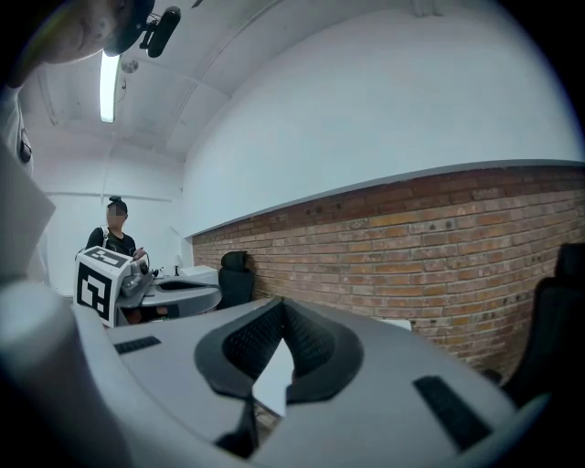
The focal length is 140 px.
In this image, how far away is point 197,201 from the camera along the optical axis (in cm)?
158.1

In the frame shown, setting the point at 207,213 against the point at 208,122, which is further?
the point at 208,122

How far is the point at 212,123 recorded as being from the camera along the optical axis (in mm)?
1453

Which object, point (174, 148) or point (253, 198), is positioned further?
point (174, 148)

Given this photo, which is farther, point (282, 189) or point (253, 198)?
point (253, 198)

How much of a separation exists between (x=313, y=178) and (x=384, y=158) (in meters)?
0.34

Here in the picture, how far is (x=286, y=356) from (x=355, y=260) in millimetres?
560

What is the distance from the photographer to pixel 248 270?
1.06m

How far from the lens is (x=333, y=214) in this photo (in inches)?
29.67

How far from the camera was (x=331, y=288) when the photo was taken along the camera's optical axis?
0.76 meters

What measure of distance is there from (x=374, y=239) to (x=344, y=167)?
383mm

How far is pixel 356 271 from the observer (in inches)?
26.56

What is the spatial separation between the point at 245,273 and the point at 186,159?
2.53 meters

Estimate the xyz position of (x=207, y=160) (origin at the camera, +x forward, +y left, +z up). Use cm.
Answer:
(143.7, 96.7, 89.8)

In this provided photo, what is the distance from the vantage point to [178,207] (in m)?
2.06

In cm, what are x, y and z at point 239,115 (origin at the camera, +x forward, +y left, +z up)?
(107.3, 47.3, 116.6)

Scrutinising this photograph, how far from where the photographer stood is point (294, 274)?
2.984 ft

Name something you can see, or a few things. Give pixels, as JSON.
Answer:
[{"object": "person", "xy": [113, 240]}]
